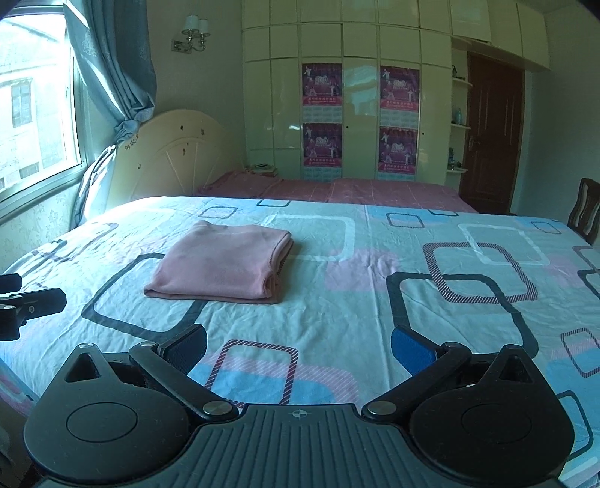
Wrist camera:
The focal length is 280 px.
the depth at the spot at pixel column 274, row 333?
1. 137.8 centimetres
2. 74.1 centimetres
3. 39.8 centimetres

3

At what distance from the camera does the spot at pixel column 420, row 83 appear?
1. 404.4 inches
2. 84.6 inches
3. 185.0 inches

2

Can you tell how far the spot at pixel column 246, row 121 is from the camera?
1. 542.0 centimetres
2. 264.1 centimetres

2

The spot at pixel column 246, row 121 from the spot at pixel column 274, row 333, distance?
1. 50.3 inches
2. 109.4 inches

2

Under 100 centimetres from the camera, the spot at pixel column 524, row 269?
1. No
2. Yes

2

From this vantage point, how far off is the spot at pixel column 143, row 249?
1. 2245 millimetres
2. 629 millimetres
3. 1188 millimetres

2

